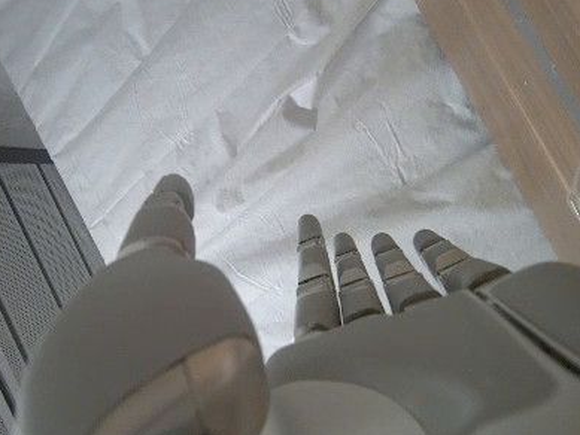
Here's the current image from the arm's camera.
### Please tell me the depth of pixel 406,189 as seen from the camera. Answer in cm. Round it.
62 centimetres.

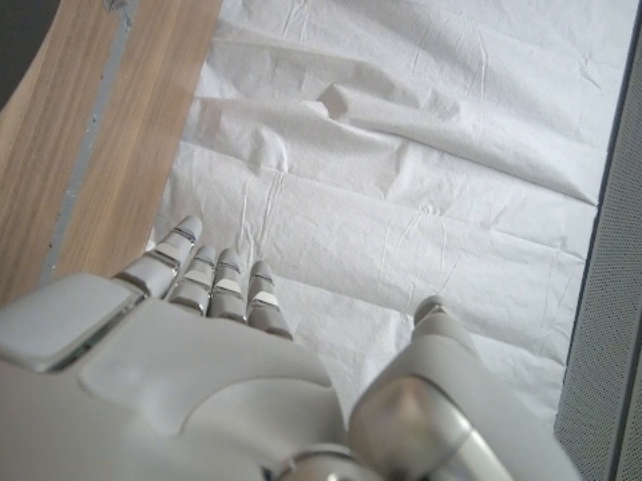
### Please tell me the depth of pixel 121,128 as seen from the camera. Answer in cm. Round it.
28 centimetres.

